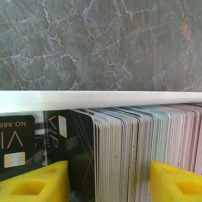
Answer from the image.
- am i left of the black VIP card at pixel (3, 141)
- No.
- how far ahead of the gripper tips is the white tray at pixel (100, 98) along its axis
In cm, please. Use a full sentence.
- Looking down the gripper's axis, the fingertips are behind the white tray at pixel (100, 98) by 1.0 cm.
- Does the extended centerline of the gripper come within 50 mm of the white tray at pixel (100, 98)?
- Yes.
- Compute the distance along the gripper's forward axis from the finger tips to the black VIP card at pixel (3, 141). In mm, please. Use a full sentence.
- For the fingertips to be even with the black VIP card at pixel (3, 141), the arm must advance 9 mm.
